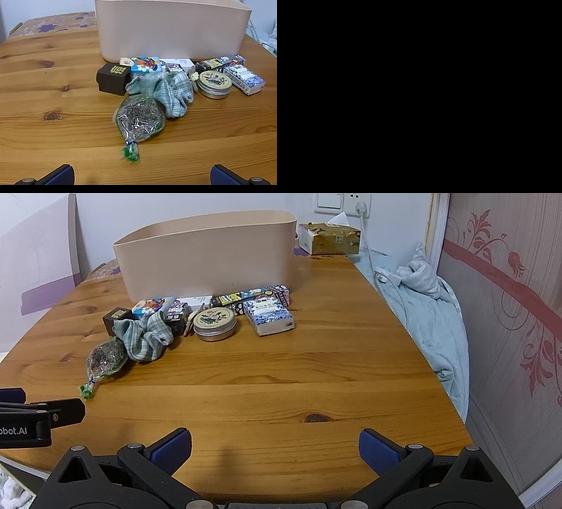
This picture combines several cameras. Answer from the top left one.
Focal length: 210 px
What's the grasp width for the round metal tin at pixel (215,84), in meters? ~0.051 m
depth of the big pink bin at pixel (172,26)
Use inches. ~12.4 in
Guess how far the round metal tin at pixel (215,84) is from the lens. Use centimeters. ~29.2 cm
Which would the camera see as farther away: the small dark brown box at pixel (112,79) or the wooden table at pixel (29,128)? The small dark brown box
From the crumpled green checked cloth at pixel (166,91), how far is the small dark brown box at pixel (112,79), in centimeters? ~8.1 cm
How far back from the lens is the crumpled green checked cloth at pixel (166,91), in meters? ~0.246 m
